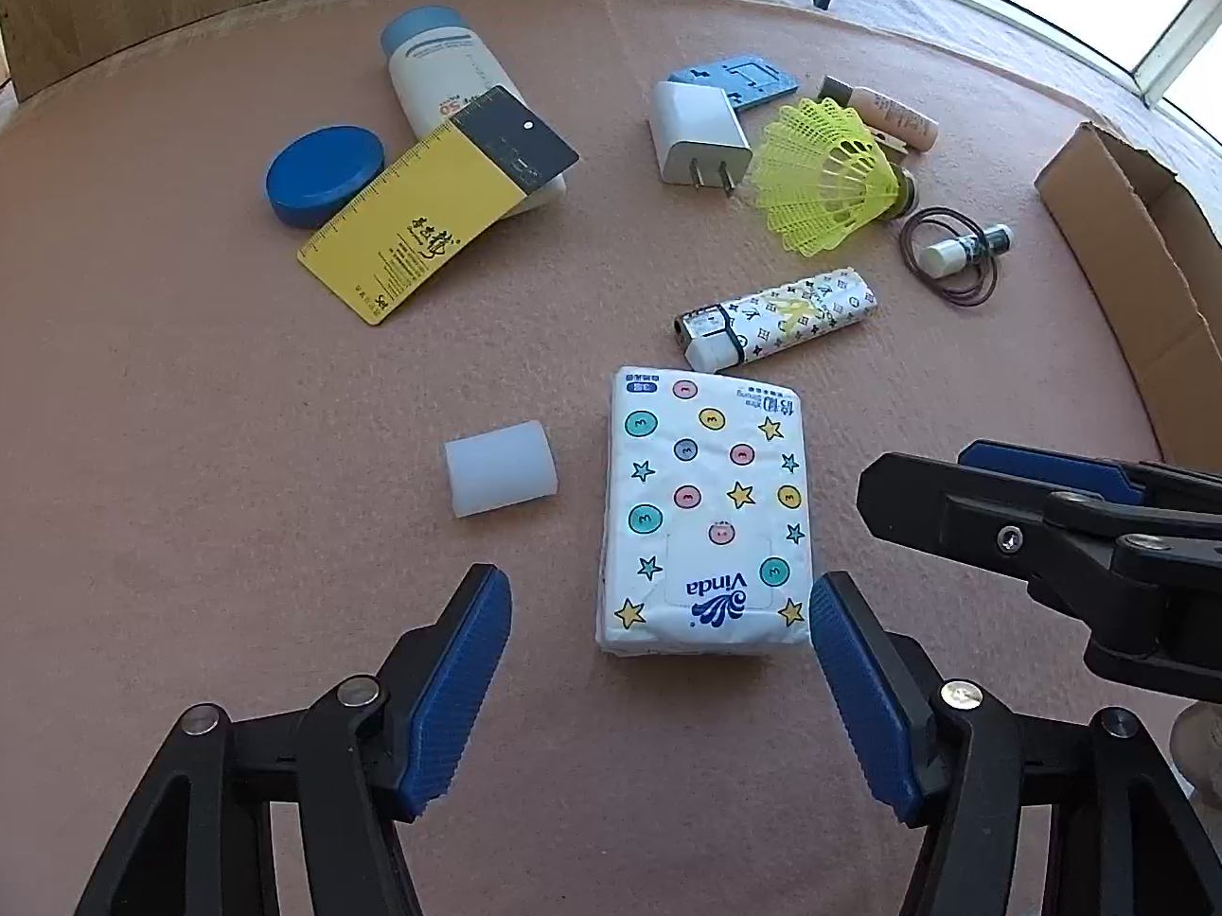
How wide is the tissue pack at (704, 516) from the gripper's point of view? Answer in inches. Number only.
2.1

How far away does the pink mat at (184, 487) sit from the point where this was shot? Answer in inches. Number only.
5.4

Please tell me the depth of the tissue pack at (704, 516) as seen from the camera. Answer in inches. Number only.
5.6

